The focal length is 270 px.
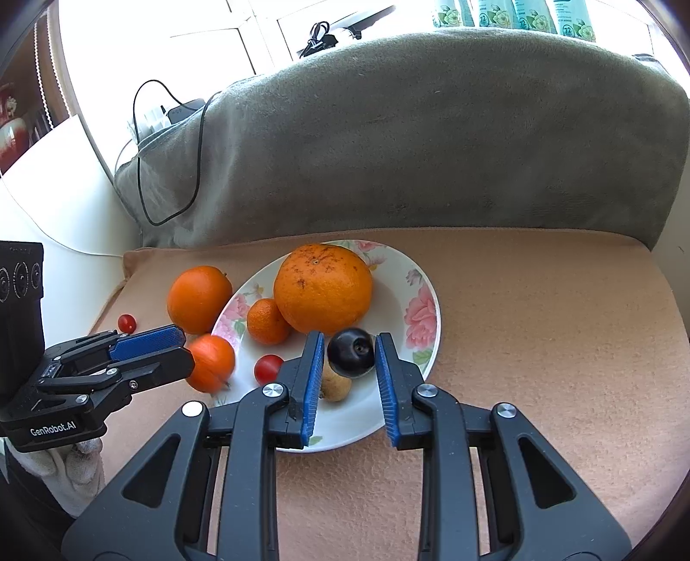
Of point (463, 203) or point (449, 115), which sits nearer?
point (449, 115)

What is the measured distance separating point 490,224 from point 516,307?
0.088m

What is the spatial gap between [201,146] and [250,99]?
9.4cm

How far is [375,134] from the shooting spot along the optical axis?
7.29 inches

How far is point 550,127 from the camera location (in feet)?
0.426

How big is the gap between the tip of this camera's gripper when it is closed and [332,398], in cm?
4.6

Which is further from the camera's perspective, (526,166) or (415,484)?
(526,166)

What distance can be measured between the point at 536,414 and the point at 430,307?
0.101 metres

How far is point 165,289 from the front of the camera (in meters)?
0.342

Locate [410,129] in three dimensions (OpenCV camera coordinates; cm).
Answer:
(4.8, -10.8, 17.4)

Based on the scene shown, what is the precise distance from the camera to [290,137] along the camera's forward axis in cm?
19.9

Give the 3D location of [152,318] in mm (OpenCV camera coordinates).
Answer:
(-278, 65, 302)

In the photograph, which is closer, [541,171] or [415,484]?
[415,484]

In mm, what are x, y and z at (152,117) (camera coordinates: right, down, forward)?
(-304, -244, 277)

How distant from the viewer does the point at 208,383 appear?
0.465ft

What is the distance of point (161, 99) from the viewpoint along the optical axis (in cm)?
28.9

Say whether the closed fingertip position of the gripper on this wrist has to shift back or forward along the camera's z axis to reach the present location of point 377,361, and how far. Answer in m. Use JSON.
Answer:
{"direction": "back", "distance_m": 0.022}

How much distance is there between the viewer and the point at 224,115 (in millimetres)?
207

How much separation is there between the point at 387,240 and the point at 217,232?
0.700 ft

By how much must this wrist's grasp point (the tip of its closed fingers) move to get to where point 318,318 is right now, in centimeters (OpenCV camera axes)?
(-1.9, -0.7, 3.9)

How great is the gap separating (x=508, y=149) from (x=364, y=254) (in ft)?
0.489

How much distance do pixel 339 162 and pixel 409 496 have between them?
0.244 m

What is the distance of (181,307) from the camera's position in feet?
0.717

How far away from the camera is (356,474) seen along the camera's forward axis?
124mm

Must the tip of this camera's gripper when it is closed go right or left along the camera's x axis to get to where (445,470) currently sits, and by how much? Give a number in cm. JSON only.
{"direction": "right", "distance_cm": 2.2}

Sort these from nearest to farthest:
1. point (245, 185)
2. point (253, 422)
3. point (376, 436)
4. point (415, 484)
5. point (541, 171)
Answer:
point (253, 422), point (415, 484), point (376, 436), point (541, 171), point (245, 185)

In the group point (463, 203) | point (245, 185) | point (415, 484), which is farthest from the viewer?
point (245, 185)
